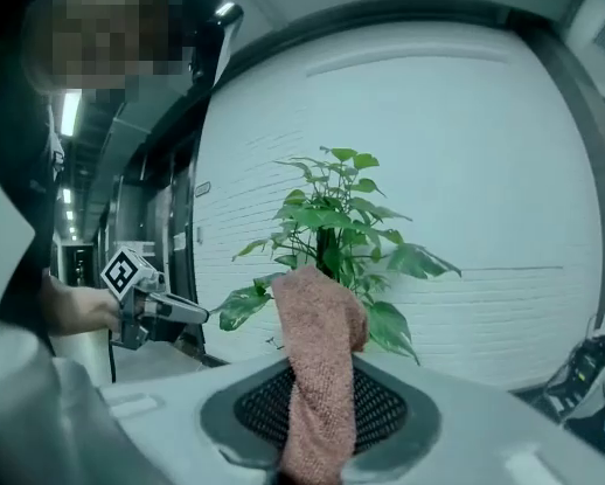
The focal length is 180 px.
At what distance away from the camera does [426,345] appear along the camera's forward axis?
2.502 feet

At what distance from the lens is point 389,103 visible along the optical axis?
919 mm

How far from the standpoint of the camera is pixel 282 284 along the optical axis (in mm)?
105

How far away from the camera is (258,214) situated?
1318 millimetres

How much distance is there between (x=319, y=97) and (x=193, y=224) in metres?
1.643

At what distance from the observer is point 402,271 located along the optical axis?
0.446 m

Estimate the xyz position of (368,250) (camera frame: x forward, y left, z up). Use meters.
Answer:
(0.859, -0.335, -0.038)

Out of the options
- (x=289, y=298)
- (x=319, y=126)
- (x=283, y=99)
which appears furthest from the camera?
(x=283, y=99)

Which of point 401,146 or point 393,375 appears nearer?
point 393,375

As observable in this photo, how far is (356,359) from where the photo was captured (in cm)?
7.7

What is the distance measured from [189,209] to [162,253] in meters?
1.287

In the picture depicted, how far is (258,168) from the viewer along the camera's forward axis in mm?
1351

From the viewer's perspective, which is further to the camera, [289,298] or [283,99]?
[283,99]

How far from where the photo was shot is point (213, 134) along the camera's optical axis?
1.715 meters

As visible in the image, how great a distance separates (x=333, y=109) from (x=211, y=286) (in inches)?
69.68

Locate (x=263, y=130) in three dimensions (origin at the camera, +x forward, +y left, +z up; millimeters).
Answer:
(1373, 341, 936)

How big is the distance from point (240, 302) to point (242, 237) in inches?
30.51

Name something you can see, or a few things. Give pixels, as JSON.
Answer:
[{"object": "backpack", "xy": [581, 379]}]
